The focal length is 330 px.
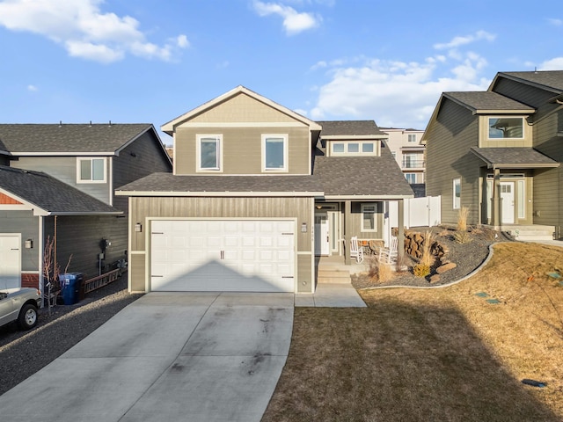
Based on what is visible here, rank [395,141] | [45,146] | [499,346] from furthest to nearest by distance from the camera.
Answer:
1. [395,141]
2. [45,146]
3. [499,346]

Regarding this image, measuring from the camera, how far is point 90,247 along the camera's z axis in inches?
577

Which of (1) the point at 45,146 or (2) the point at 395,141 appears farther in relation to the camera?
(2) the point at 395,141

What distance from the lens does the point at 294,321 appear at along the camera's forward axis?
866 centimetres

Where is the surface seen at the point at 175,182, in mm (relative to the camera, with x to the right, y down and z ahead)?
(-3946, -1064, 12359)

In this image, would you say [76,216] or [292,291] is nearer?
[292,291]

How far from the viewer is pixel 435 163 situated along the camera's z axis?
76.4 feet

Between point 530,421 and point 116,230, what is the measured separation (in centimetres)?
1718

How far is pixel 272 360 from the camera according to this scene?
6723mm

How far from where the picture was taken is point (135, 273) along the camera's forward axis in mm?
11477

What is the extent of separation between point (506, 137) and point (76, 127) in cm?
2406

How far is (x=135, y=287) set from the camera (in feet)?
37.8

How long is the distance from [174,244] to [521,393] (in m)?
9.90

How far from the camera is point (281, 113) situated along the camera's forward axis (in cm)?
1324

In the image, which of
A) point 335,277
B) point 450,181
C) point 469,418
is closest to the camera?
point 469,418

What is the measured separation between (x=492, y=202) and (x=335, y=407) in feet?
52.4

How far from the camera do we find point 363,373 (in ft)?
20.1

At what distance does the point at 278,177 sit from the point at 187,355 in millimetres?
7644

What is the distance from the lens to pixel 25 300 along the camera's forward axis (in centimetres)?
877

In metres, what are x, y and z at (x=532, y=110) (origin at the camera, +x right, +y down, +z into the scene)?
(12.88, -5.17, 17.03)

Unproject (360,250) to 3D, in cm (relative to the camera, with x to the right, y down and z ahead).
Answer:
(350, 174, 1474)

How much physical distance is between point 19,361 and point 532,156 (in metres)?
21.1

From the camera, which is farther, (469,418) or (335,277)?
(335,277)
